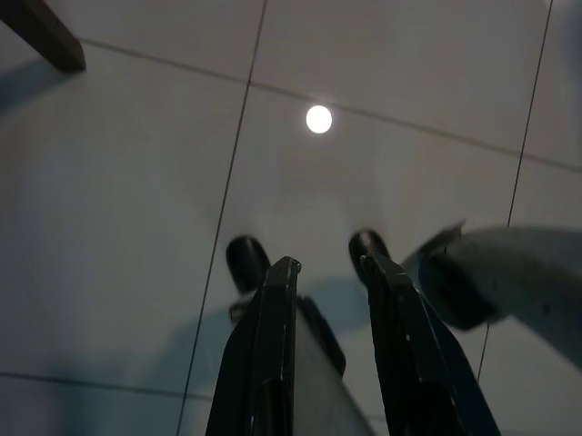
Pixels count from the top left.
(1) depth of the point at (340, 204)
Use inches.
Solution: 26.2 inches.
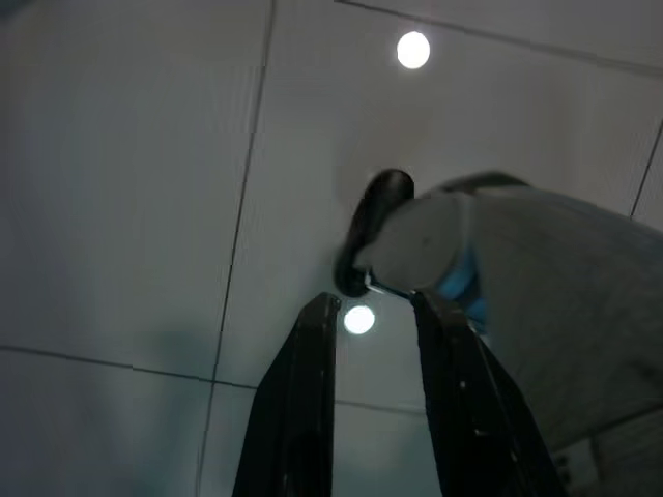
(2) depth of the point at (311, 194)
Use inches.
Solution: 24.0 inches.
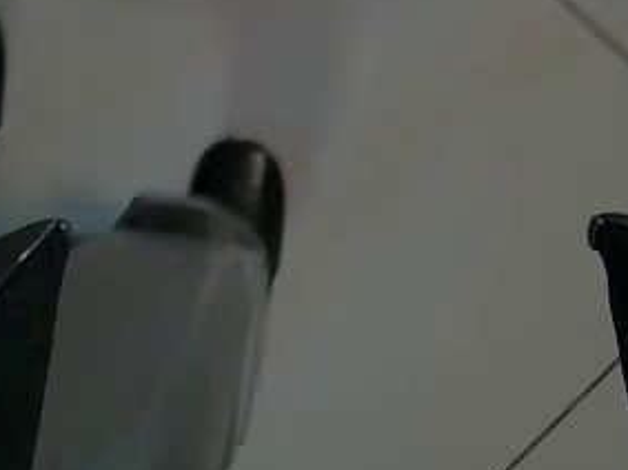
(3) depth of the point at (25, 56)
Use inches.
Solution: 23.4 inches.
